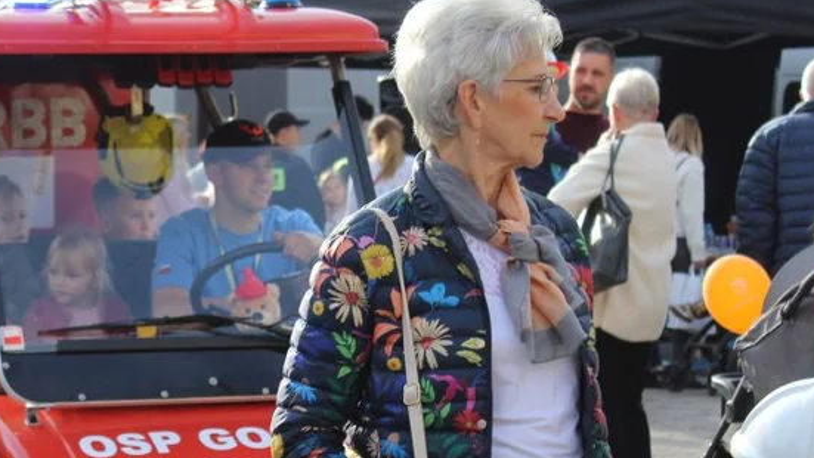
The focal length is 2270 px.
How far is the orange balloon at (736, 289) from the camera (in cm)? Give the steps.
Edges: (737, 254), (737, 335)
Real span ≈ 31.0 cm
Apparent span = 335 - 254 = 81 px
Depth = focal length * real span / apparent span = 2270 * 31.0 / 81 = 868.8 cm
